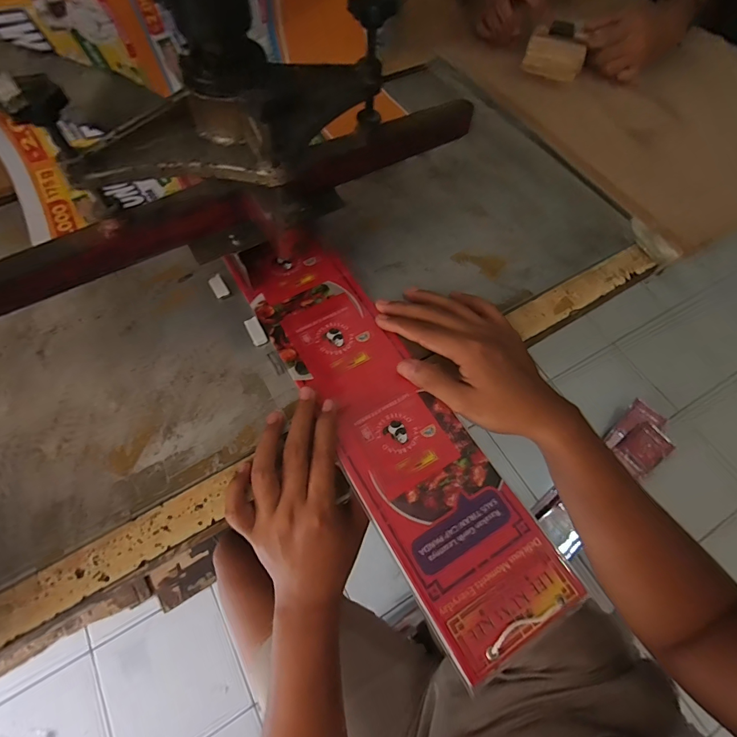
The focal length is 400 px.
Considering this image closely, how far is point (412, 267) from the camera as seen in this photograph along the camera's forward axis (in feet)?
1.402

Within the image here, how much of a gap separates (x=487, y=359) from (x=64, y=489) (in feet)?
1.157

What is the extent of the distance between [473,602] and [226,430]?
23.0 centimetres

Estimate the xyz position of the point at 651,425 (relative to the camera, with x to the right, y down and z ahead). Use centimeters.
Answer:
(88.8, 17.8, 126.7)

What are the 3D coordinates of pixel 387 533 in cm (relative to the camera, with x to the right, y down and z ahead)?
(1.4, 12.4, 30.3)

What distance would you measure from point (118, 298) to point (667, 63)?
849mm

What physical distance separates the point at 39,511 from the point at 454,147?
583mm

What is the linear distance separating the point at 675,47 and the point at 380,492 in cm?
83.3

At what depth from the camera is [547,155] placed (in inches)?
20.40

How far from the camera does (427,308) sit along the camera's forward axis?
376 mm

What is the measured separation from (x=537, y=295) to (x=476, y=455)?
19.1 centimetres

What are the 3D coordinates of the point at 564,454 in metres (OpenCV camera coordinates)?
(0.166, 0.073, 0.341)

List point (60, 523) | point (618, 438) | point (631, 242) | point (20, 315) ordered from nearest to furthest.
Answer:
point (60, 523)
point (20, 315)
point (631, 242)
point (618, 438)

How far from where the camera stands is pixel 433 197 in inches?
19.20

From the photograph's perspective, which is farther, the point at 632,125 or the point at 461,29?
the point at 461,29

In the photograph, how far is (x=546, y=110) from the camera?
559 millimetres

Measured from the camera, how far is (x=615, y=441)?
1.229m

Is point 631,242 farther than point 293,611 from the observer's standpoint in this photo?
Yes

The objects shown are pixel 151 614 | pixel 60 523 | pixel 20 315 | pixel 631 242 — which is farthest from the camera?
pixel 151 614

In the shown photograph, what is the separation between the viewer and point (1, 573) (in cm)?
28.9

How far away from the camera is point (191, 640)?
3.431 ft

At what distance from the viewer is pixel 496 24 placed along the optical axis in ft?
1.954
